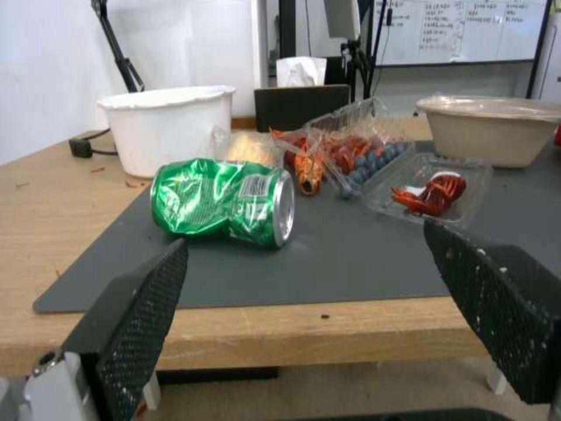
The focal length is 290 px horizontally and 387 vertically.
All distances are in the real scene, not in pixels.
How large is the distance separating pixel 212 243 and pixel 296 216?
0.098 metres

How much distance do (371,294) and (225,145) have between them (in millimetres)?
249

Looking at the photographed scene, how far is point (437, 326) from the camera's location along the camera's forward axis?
19.1cm

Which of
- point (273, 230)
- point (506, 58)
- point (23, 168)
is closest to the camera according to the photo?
point (273, 230)

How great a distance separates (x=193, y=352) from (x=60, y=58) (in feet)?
2.770

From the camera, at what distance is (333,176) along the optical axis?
0.354 meters

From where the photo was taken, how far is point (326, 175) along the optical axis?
0.362 meters

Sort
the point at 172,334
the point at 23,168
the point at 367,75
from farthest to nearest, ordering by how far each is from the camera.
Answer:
1. the point at 367,75
2. the point at 23,168
3. the point at 172,334

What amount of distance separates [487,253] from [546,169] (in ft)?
1.574

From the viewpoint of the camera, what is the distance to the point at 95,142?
67.4 cm

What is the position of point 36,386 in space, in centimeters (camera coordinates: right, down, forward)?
(-5.1, 2.7, 5.9)

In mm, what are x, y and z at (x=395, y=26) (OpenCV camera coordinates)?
(955, -1144, 2288)

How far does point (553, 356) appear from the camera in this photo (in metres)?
0.064

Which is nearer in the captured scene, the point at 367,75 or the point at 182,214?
the point at 182,214

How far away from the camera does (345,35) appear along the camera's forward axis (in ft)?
4.308

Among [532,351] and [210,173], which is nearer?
[532,351]

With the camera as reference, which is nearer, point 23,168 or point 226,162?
point 226,162

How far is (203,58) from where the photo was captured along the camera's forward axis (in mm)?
728

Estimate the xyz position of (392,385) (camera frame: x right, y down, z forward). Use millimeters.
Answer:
(429, 484, 1062)

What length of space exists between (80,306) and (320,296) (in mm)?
189

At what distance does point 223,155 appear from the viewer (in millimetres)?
379

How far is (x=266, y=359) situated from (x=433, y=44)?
108.40 inches

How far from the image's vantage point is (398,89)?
2.606 m
